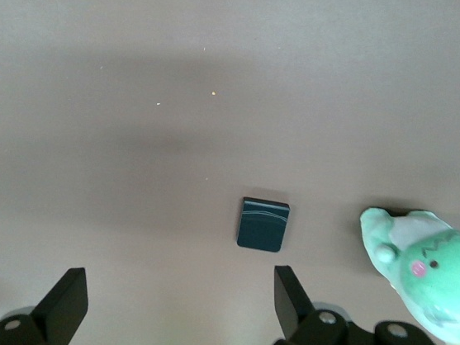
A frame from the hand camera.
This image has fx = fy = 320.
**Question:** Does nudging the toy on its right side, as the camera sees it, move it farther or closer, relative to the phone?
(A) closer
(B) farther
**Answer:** (A)

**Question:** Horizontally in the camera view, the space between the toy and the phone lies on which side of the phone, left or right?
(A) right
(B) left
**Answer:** (A)

